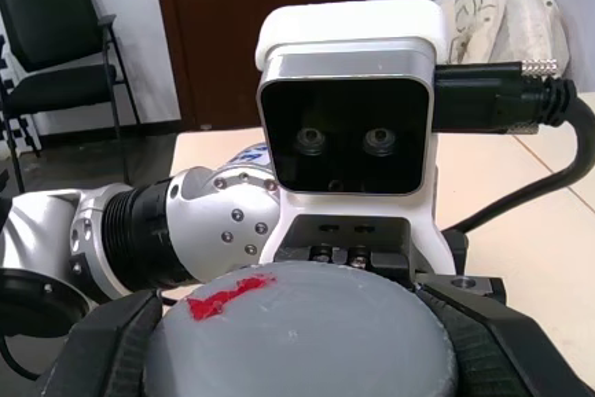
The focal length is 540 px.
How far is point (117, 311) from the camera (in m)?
0.086
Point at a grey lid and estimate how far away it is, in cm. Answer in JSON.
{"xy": [300, 348], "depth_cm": 8.1}
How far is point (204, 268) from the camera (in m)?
0.267
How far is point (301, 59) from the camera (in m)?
0.136
